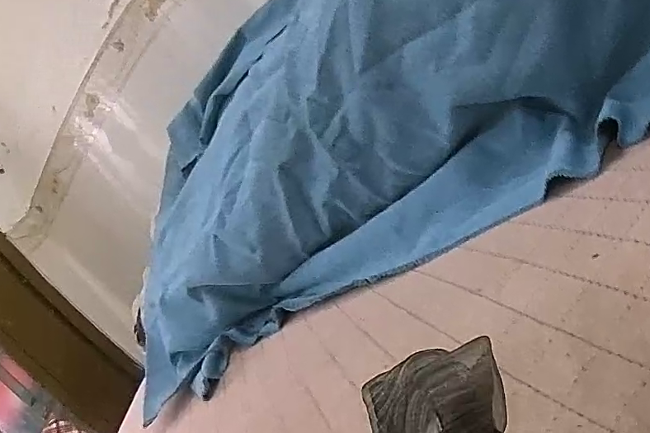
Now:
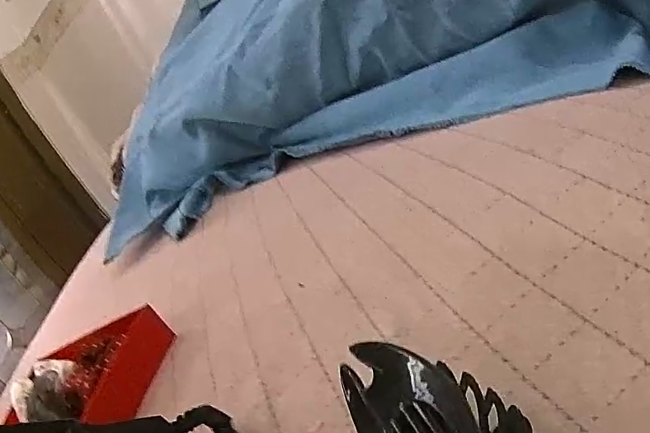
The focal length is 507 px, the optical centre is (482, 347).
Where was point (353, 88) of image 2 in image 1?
[328, 238]
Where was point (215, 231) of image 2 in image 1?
[236, 389]
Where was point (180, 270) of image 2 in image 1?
[212, 429]
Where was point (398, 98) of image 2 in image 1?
[368, 244]
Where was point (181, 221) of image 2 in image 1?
[205, 383]
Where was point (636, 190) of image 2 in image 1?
[564, 321]
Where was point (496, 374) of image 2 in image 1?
out of view
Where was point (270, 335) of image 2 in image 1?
out of view
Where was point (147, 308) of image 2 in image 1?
out of view
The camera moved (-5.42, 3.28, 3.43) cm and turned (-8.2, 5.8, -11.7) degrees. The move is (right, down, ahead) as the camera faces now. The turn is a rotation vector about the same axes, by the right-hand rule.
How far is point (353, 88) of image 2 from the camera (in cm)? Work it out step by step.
Match in image 1: (328, 238)
Lens distortion: too large to triangulate
Depth ≈ 44.4 cm
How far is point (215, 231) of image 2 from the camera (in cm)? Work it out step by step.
Match in image 1: (236, 389)
Lens distortion: too large to triangulate
Depth ≈ 45.7 cm
